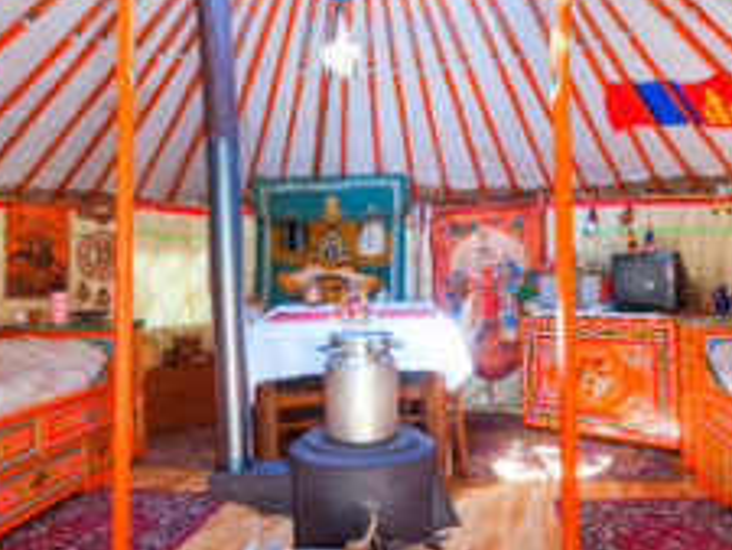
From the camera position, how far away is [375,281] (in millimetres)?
7189

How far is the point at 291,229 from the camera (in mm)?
7405

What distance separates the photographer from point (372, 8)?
508 centimetres

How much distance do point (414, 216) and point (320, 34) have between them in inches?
92.8

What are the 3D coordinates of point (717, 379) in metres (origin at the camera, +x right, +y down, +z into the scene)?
(2.08, 0.59, 4.79)

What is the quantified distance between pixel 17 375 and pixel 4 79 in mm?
1690

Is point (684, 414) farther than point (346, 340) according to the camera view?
Yes

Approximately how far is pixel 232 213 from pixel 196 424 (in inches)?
139

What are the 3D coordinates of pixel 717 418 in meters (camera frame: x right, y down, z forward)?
(2.07, 0.82, 4.78)

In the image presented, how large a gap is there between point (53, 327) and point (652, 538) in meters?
4.00

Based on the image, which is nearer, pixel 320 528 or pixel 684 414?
pixel 320 528

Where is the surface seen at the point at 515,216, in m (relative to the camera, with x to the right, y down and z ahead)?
(1.32, -0.54, 7.02)

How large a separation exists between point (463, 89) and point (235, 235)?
2.94 m

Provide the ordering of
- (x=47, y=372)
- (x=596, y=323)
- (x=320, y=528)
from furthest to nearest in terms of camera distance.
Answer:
1. (x=596, y=323)
2. (x=47, y=372)
3. (x=320, y=528)

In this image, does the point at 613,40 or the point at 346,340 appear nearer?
the point at 346,340

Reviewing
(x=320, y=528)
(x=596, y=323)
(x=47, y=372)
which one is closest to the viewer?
(x=320, y=528)

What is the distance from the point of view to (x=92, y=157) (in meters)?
5.91

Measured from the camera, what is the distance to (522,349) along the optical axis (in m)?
6.55

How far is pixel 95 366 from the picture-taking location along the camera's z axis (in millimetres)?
5095

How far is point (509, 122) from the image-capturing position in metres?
6.08

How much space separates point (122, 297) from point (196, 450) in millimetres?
2750

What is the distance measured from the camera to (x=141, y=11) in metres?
4.59

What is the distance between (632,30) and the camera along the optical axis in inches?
184
